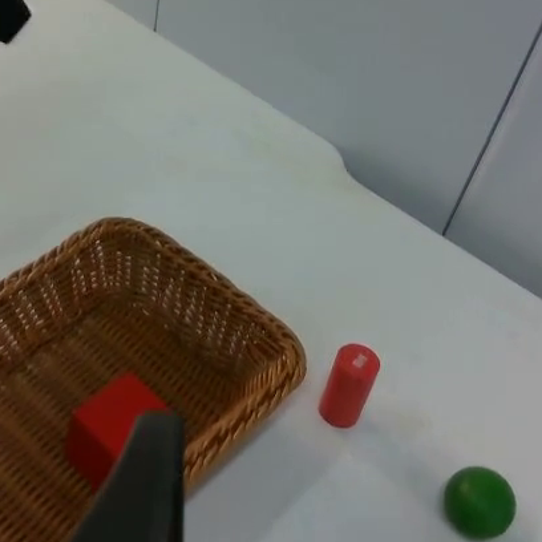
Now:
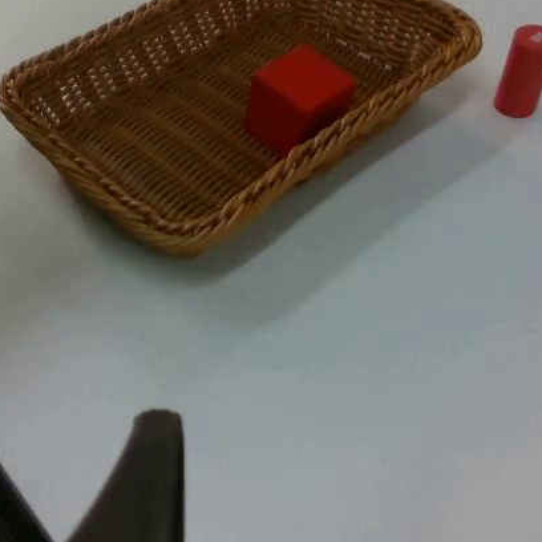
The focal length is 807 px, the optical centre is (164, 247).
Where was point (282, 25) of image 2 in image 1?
[111, 306]
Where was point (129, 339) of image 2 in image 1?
out of view
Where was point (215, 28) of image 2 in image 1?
[39, 319]
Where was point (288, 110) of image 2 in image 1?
[108, 460]
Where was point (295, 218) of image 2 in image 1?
out of view
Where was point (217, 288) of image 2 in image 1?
out of view
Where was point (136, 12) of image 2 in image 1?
out of view
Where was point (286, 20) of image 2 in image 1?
[115, 300]
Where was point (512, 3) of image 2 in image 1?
[336, 278]
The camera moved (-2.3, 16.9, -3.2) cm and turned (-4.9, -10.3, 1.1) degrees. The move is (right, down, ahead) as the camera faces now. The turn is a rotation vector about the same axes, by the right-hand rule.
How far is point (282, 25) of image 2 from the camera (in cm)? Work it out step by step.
Match in image 1: (111, 306)
Lens distortion: small
Without the rotation = (111, 306) rotated by (4.9, 10.3, -1.1) degrees = (257, 236)
Shift in y = 236 - 25 = 211 px
Pixels from centre = 236 - 247 = -11 px
Depth = (focal length * move down - pixels from centre * move ahead) / shift = (807 * 16.9 - (-11) * (-3.2)) / 211 = (13638.3 - 35.2) / 211 = 13603.1 / 211 = 64.5 cm
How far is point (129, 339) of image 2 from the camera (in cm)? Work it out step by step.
Match in image 1: out of view, so can't triangulate
Depth by eye ≈ 46.7 cm
